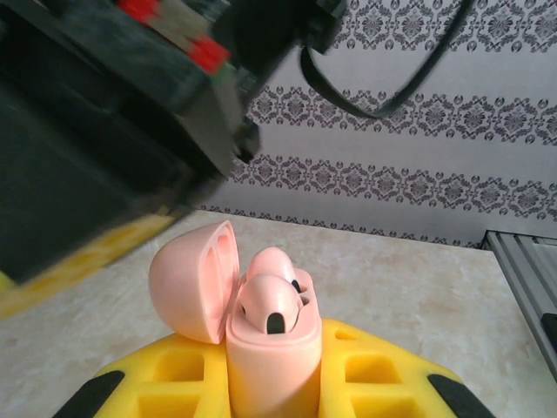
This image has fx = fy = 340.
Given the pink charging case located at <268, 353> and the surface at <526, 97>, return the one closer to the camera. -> the pink charging case located at <268, 353>
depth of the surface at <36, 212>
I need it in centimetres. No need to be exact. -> 7 centimetres
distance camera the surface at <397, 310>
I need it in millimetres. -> 459 millimetres
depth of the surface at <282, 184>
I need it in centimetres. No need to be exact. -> 71 centimetres
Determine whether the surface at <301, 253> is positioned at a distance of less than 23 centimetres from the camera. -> no
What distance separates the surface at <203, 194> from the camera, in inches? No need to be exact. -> 4 inches
